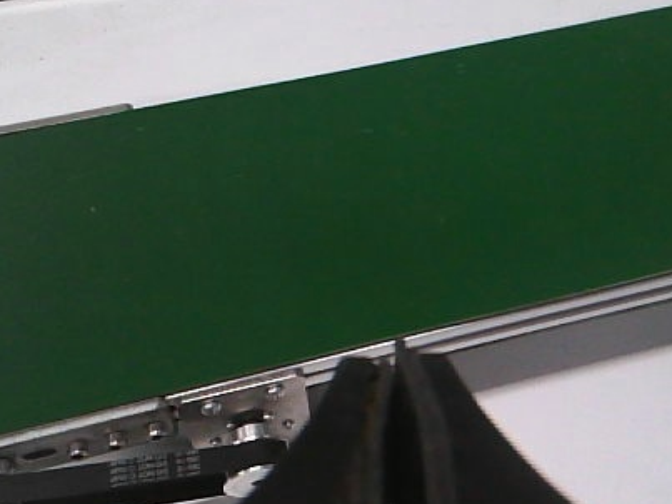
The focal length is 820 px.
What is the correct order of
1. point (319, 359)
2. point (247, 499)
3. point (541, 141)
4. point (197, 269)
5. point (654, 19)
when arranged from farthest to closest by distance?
point (654, 19) → point (541, 141) → point (197, 269) → point (319, 359) → point (247, 499)

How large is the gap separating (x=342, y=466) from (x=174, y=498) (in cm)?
26.5

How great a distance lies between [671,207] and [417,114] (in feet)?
0.40

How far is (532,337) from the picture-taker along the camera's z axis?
393mm

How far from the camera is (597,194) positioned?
353 millimetres

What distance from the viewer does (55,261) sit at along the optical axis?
35.3 cm

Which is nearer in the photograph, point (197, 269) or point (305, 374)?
point (305, 374)

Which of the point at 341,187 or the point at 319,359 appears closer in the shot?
the point at 319,359

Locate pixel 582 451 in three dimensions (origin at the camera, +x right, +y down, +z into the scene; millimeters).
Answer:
(110, 88, 361)

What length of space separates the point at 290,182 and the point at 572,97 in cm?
14.2

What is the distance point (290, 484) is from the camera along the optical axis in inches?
3.28

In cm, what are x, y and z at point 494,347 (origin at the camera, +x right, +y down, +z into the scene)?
(7.6, 4.6, 39.1)

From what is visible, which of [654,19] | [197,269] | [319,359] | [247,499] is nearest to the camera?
[247,499]

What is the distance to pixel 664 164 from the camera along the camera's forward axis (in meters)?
0.36

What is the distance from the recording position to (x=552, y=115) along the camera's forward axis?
1.246 feet

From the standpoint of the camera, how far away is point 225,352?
32.4 cm

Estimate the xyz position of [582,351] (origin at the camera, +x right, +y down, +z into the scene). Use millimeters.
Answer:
(118, 47, 387)

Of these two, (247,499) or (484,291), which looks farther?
(484,291)

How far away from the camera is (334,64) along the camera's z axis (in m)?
0.50

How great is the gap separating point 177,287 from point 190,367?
3.8 centimetres

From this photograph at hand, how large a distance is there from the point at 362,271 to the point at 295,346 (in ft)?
0.14

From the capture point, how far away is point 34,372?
32.5cm

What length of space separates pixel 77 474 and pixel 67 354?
46 millimetres
